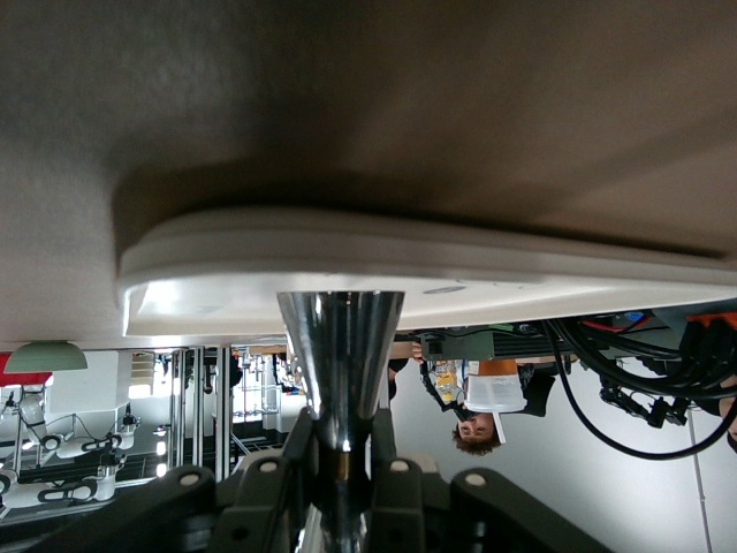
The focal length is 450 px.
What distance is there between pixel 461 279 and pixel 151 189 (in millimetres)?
64

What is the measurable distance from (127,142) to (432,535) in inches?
4.18

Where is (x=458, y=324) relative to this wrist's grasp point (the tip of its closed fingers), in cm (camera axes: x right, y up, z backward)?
(7.5, 3.0, -17.0)

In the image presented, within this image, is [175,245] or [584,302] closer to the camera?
[175,245]

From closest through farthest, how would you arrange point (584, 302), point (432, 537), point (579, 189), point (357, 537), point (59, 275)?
point (579, 189), point (432, 537), point (357, 537), point (59, 275), point (584, 302)

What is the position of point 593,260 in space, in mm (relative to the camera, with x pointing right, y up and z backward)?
(61, 6, -122)

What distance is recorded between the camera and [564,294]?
233 millimetres

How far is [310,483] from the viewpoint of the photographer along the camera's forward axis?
0.447 ft

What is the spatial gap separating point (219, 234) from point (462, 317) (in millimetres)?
266

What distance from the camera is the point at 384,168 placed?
2.92 inches

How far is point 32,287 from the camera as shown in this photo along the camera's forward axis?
0.606 feet

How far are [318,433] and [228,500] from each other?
3.2cm

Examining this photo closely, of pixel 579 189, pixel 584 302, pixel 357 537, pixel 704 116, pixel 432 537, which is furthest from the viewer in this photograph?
pixel 584 302

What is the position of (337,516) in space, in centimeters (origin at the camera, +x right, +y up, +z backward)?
(-1.0, -6.9, -13.0)

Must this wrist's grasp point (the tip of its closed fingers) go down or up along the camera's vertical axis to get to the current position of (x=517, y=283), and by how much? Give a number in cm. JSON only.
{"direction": "up", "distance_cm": 6.2}

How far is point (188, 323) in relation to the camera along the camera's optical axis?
1.122 feet

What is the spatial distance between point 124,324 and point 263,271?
166 millimetres

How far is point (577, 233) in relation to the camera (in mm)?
124

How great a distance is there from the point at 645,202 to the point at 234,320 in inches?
12.18

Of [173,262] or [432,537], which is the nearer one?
[173,262]

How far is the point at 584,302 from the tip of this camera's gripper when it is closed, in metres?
0.154

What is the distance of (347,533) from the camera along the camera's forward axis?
0.132m

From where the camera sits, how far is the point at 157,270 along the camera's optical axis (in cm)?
8.0

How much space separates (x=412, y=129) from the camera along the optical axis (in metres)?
0.061

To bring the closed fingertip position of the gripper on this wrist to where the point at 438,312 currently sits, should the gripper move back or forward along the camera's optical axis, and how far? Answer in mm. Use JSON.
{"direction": "forward", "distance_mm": 174}

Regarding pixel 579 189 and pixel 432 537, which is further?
pixel 432 537

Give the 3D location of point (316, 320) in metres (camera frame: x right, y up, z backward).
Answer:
(-0.015, -0.011, -0.122)
